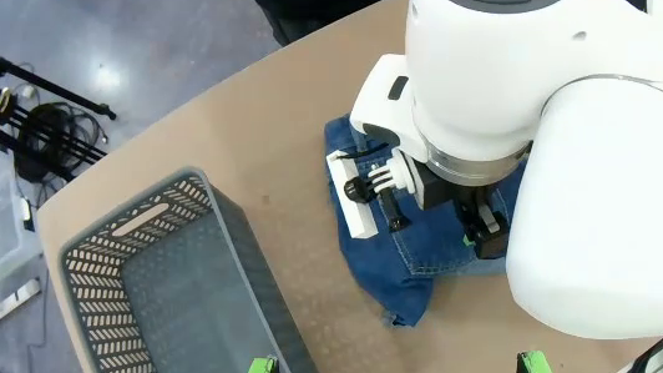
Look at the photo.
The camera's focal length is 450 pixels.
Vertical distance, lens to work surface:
54 cm.
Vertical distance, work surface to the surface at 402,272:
6 cm.
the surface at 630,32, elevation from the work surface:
37 cm.
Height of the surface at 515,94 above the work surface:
34 cm.
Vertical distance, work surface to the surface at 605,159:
36 cm.
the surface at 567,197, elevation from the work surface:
36 cm.
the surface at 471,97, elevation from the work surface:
33 cm.
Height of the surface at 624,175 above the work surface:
37 cm.
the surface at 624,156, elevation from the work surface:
37 cm.
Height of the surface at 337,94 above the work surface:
0 cm.
